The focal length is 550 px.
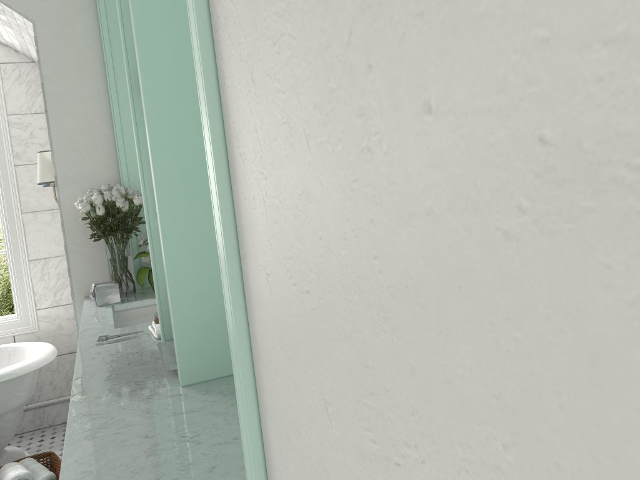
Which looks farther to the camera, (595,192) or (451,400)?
(451,400)

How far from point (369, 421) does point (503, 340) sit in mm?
194

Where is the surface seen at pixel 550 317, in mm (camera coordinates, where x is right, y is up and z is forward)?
(98, -43, 236)

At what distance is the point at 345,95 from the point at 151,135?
1.21 meters

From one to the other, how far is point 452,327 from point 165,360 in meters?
1.56

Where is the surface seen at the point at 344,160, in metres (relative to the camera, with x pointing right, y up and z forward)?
(0.02, 0.04, 0.41)

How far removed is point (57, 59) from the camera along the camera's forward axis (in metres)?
3.21

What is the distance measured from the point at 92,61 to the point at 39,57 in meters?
0.28

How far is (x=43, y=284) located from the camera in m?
4.29

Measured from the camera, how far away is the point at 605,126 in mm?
199

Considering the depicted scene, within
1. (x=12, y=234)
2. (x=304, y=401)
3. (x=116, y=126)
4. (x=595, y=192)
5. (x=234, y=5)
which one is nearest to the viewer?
(x=595, y=192)

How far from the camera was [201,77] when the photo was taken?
2.45 ft

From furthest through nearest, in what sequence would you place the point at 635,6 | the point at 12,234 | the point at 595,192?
the point at 12,234, the point at 595,192, the point at 635,6

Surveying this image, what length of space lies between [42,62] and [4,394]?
200 centimetres

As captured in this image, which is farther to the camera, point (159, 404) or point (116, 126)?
point (116, 126)

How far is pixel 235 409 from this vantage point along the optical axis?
4.40ft

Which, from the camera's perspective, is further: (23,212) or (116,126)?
(23,212)

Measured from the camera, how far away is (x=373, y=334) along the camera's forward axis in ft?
1.31

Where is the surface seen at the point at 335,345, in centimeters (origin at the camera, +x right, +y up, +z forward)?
(1, -11, 47)

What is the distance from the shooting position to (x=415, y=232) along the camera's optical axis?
0.33 metres

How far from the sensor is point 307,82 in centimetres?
45

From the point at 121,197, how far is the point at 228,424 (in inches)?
79.6

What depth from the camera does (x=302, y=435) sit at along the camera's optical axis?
1.95ft
